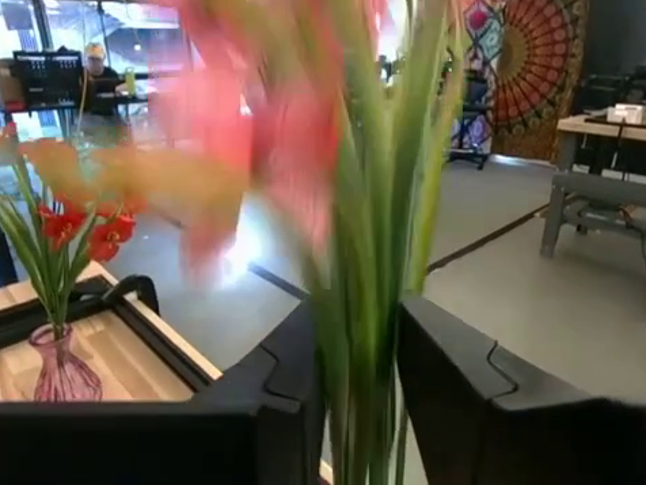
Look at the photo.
the pink vase from gripper fingertips: 43.5 cm
